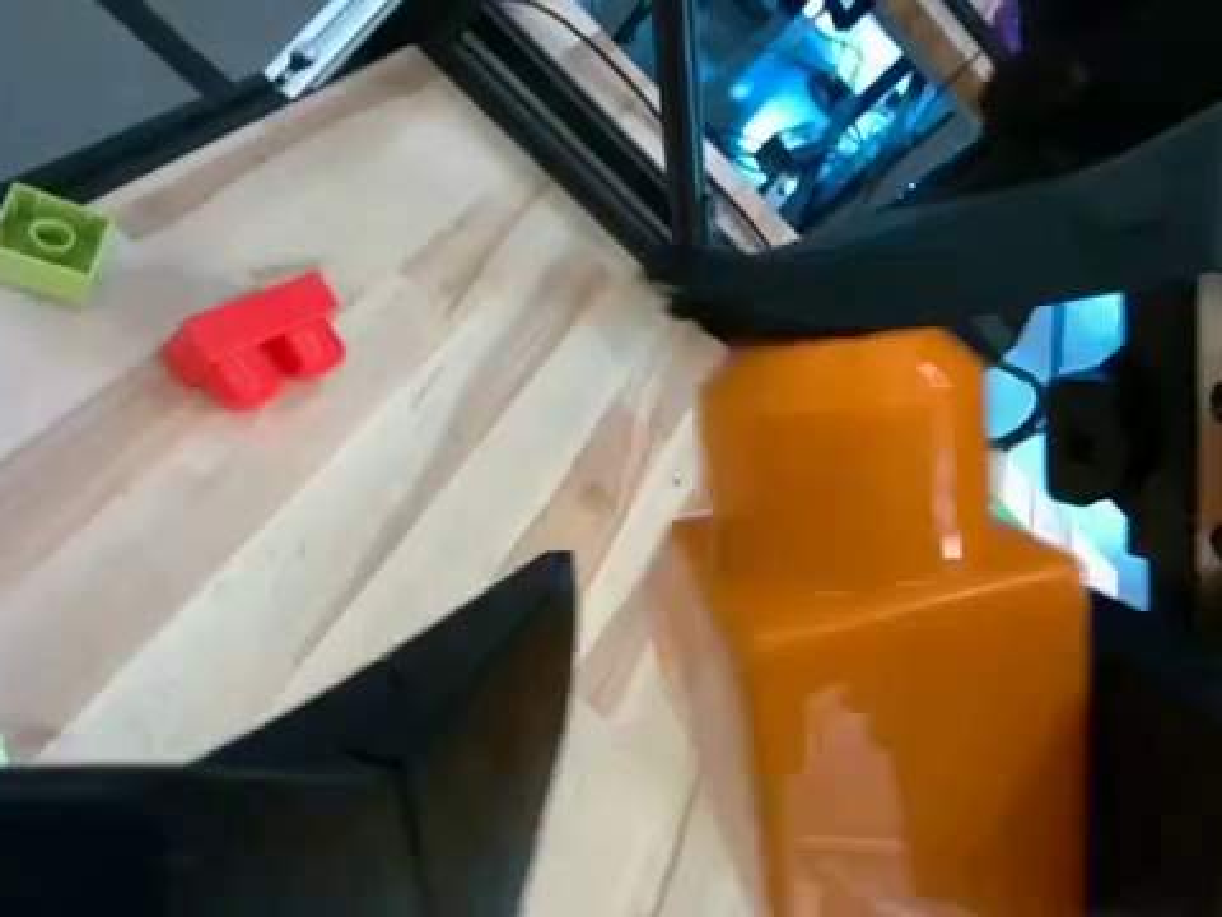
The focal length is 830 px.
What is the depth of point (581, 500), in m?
0.443
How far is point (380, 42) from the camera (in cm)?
48.4
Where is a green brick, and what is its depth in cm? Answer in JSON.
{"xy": [47, 233], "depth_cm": 31.1}
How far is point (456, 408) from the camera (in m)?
0.417
